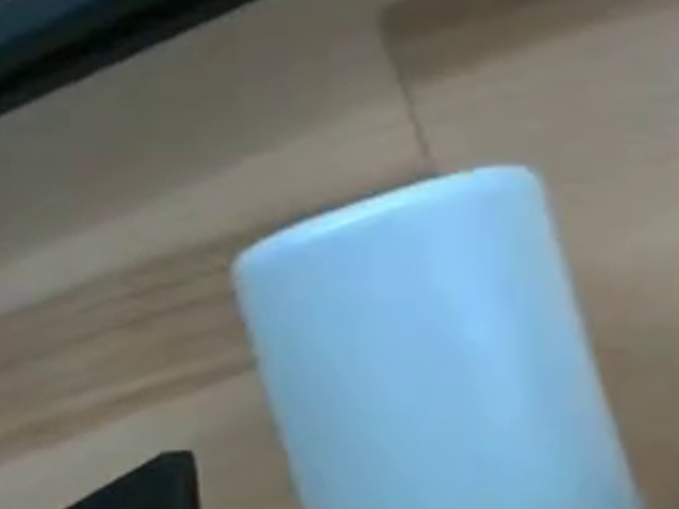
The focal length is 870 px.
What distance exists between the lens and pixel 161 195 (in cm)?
14.2

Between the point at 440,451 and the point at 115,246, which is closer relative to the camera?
the point at 440,451

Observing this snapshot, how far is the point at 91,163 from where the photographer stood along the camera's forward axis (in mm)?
144

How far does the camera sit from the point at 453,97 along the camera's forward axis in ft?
0.439

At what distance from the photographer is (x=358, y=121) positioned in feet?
0.448

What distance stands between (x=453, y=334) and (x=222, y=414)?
0.171 ft

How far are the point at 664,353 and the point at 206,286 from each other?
72 mm

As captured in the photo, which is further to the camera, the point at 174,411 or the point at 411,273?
the point at 174,411

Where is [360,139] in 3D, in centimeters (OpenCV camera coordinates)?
(0.3, -1.7, 13.6)

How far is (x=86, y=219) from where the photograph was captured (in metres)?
0.144

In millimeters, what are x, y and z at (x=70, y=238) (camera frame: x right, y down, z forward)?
(-44, -2, 144)

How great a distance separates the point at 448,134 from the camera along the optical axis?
0.134 meters

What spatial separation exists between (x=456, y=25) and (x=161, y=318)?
6.5 centimetres

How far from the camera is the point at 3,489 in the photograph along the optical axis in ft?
0.466

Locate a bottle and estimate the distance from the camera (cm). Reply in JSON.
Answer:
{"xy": [451, 467], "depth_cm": 9.8}

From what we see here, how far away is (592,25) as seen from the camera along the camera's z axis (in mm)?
131

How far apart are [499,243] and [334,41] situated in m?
0.051
